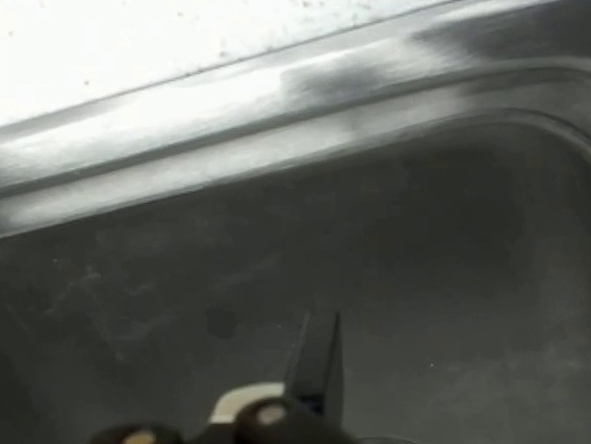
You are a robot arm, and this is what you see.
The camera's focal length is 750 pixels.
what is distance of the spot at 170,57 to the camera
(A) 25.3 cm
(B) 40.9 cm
(A) 25.3 cm
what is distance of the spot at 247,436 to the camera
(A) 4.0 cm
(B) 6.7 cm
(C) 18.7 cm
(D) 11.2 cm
(D) 11.2 cm
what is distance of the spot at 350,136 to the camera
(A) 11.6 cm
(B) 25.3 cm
(B) 25.3 cm
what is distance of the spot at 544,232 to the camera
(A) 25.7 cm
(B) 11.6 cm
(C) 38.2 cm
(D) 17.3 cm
(C) 38.2 cm
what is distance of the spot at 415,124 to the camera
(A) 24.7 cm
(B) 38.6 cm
(A) 24.7 cm
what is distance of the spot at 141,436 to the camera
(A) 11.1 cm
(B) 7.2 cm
(A) 11.1 cm
